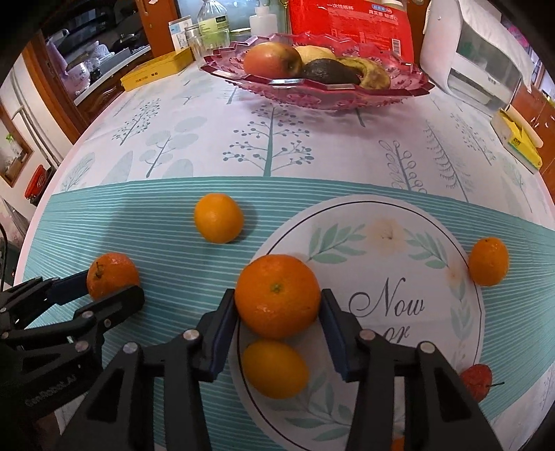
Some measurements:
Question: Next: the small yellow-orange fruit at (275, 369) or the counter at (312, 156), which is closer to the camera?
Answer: The small yellow-orange fruit

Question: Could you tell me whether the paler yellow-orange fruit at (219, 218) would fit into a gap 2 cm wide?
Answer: Nope

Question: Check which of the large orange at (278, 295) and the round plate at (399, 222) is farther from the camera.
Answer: The round plate

